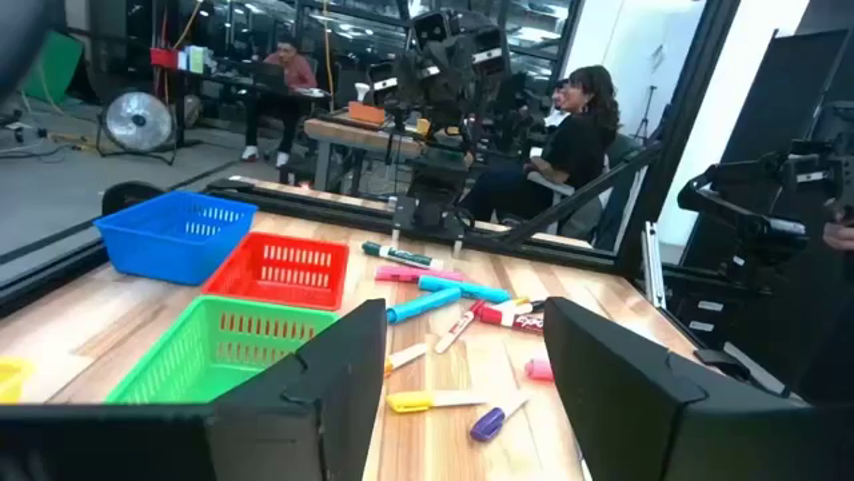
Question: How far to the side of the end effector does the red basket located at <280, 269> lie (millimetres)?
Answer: I'd say 184 millimetres to the left.

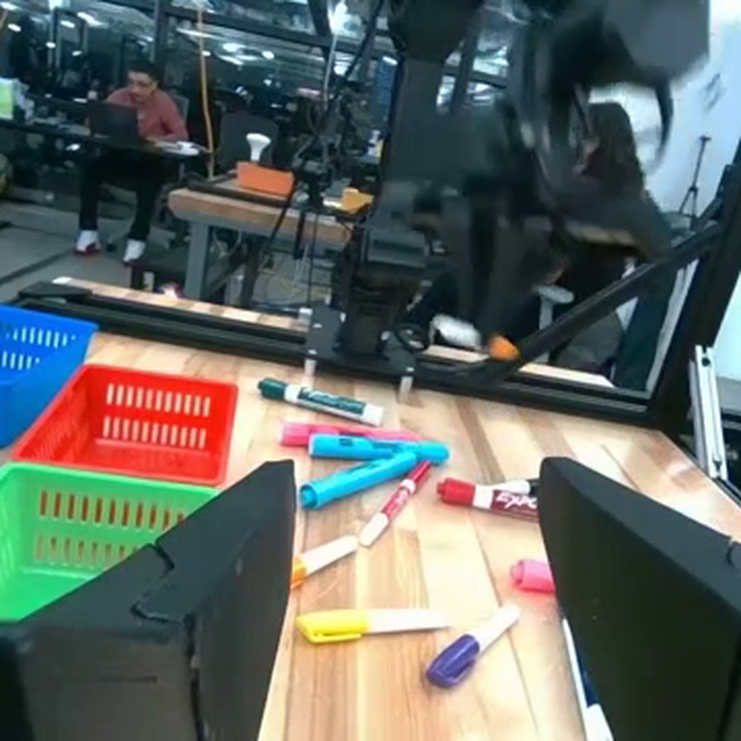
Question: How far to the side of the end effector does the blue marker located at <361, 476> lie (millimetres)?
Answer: I'd say 12 millimetres to the left.

